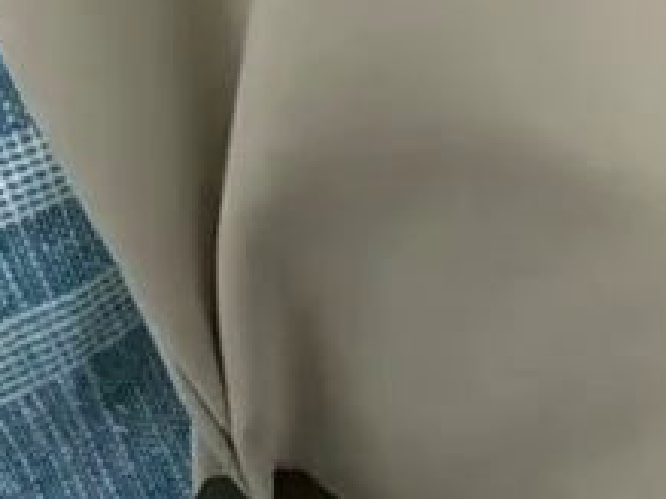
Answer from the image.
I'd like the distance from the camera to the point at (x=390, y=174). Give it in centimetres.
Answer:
10.3 cm
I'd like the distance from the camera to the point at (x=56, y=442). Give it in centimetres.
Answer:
9.7 cm
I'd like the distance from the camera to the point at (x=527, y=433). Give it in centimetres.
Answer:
11.1 cm
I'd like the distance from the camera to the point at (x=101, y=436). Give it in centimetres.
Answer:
9.9 cm
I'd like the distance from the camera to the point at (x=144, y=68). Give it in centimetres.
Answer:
9.5 cm
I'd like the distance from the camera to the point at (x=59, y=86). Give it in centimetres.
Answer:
9.1 cm
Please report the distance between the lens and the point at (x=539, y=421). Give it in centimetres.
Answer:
11.1 cm
